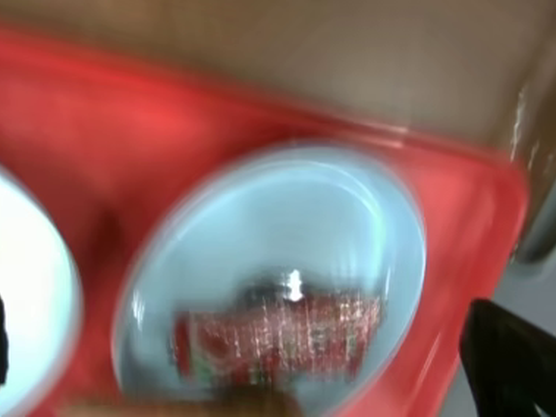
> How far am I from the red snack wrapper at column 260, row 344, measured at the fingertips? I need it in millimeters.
179
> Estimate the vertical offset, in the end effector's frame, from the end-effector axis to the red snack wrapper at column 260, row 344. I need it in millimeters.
135 down
